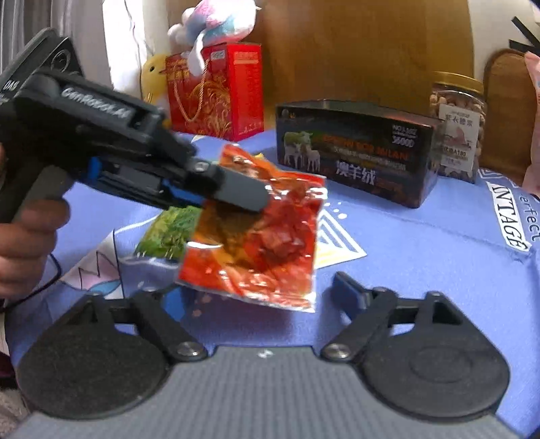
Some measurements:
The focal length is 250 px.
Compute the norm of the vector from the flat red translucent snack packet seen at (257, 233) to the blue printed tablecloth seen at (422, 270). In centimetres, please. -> Approx. 12.7 cm.
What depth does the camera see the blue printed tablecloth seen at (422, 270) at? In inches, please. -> Approx. 6.1 in.
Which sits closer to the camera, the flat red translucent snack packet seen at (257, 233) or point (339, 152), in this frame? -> The flat red translucent snack packet seen at (257, 233).
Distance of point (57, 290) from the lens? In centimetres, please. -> Approx. 16.4 cm.
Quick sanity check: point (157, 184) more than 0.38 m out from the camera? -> No.
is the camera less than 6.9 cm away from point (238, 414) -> Yes.
